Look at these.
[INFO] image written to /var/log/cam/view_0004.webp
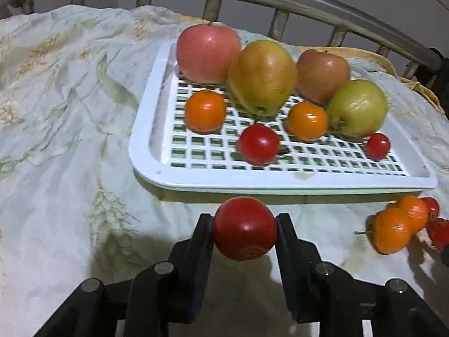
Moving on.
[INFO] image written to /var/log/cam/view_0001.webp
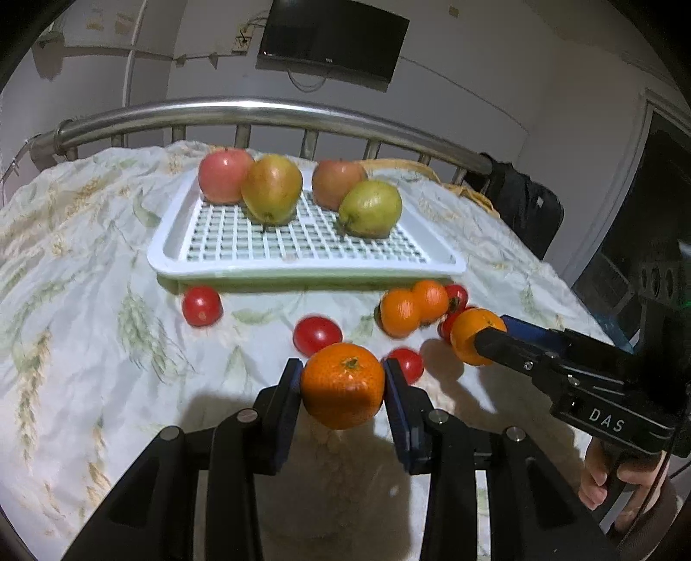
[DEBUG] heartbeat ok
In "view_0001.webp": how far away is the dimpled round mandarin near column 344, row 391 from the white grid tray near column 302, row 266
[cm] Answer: 11.9
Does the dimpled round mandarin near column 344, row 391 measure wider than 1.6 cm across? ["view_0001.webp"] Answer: Yes.
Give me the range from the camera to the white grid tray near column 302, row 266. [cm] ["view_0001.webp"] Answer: 19.7
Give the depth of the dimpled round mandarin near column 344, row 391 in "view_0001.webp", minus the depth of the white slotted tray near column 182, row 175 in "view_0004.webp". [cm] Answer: -4.7
